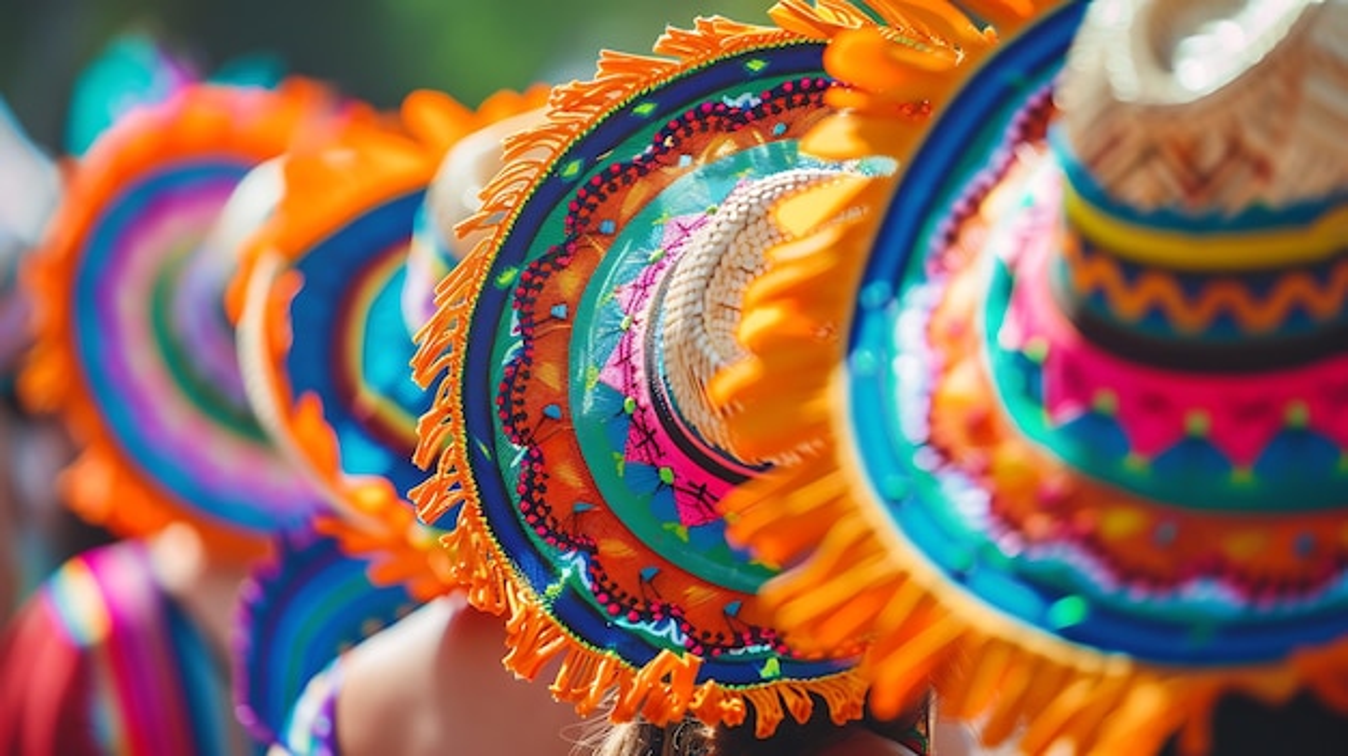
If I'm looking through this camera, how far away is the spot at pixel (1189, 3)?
5 ft

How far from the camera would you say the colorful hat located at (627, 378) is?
7 ft

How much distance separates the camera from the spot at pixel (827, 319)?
6 ft

